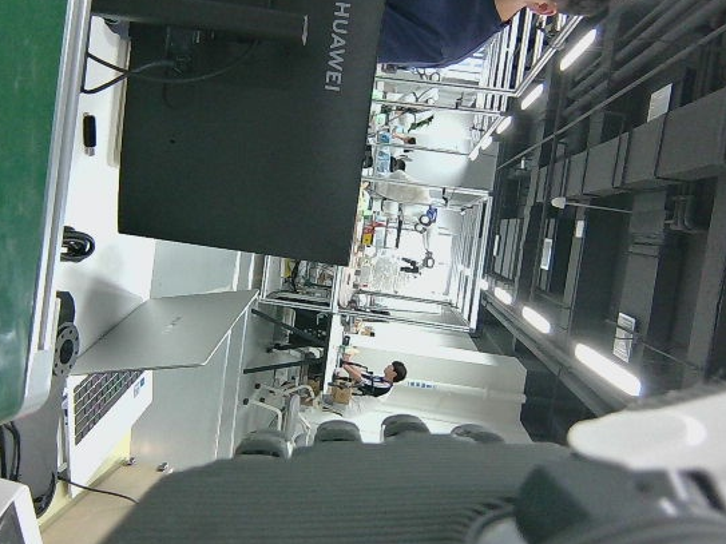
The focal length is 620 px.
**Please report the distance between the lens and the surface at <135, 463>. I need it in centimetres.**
117

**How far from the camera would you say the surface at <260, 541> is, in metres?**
0.08

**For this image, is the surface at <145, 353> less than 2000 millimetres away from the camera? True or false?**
true

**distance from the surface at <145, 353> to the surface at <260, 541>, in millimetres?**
804

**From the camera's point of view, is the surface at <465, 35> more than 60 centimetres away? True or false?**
true

